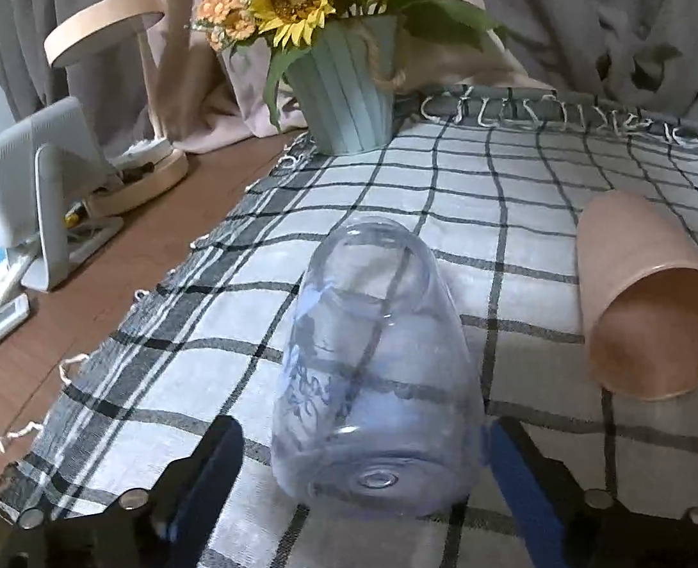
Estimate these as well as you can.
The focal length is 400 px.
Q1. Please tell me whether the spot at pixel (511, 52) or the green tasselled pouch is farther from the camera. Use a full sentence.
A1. I don't see a green tasselled pouch.

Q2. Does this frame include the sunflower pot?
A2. yes

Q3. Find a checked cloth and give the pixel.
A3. (497, 202)

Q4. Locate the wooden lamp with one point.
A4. (113, 36)

